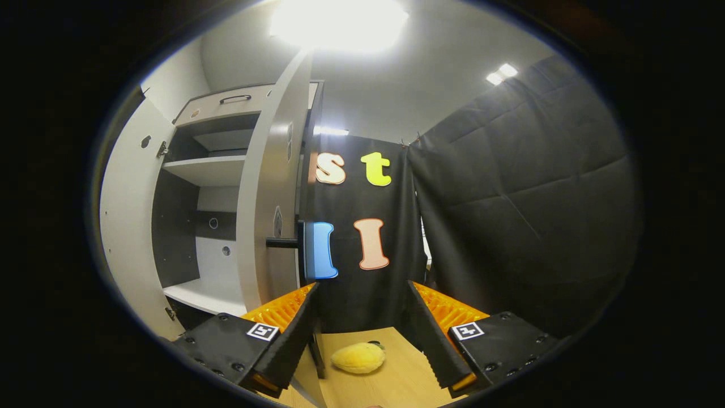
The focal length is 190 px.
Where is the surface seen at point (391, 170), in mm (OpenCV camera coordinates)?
(182, -267, 1087)

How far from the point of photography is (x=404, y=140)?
130.3cm

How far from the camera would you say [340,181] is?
3.020 ft

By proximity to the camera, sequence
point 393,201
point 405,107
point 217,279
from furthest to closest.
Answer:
point 405,107, point 393,201, point 217,279

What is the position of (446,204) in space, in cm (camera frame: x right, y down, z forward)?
(40.7, -2.2, 81.2)

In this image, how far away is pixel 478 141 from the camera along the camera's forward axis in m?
0.628

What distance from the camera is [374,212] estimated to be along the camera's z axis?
96.0cm

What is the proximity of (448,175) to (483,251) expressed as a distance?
437 mm

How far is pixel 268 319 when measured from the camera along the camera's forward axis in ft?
0.256

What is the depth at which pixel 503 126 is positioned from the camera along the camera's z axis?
493mm

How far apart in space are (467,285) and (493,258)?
20.1cm

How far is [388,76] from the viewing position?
1129 mm

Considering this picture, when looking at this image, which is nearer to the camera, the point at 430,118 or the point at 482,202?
the point at 482,202

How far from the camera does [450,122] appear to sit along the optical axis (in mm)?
793

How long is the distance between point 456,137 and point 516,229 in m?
0.569

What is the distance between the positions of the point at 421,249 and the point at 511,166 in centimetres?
69.8

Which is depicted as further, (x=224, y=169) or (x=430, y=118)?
(x=430, y=118)
